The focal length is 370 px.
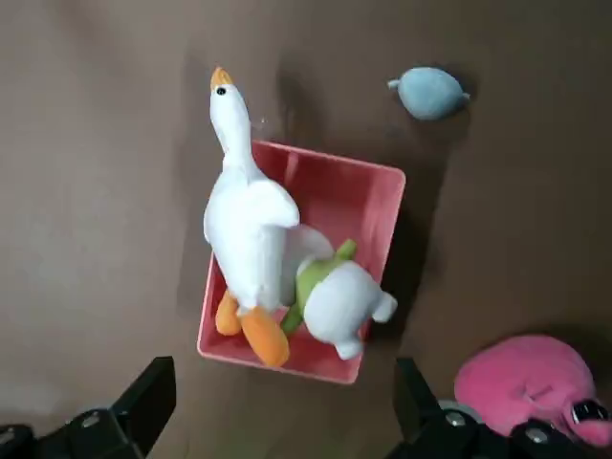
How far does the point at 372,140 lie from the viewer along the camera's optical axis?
0.59 m

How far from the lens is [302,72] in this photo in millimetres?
574

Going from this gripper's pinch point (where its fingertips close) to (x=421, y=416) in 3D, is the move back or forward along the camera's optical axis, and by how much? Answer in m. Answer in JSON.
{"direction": "back", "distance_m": 0.051}

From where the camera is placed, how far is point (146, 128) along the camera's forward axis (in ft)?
1.94

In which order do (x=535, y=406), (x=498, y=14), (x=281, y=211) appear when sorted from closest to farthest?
1. (x=281, y=211)
2. (x=535, y=406)
3. (x=498, y=14)

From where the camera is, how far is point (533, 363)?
545mm

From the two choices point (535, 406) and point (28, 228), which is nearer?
point (535, 406)

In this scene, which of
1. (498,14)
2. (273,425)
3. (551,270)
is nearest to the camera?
(498,14)

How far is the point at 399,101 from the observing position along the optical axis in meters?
0.58

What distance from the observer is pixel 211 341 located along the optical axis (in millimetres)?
561

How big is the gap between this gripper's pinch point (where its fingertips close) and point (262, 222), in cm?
28.7

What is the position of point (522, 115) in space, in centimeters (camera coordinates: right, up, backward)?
(33.7, 18.2, -57.5)

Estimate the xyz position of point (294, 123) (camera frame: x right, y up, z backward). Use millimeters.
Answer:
(-21, 170, -586)

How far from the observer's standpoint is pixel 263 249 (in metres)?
0.45

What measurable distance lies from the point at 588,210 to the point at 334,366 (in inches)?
18.91

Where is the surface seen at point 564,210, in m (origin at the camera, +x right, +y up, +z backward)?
(0.418, 0.033, -0.596)

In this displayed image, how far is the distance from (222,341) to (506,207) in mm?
501

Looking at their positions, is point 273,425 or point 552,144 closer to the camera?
point 552,144

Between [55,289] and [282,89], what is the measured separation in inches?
20.30

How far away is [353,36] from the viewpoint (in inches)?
22.19

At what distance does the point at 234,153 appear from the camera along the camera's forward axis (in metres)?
0.45

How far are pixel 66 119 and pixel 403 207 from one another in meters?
0.56

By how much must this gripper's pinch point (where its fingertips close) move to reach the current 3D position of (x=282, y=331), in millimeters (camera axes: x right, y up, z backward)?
(-23, -75, -324)

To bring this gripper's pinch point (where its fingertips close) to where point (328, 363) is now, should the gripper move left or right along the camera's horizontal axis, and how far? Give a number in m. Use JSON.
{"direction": "right", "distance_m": 0.041}

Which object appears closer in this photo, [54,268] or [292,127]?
[292,127]

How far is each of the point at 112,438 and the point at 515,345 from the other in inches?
25.57

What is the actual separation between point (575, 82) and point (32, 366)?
102.7 centimetres
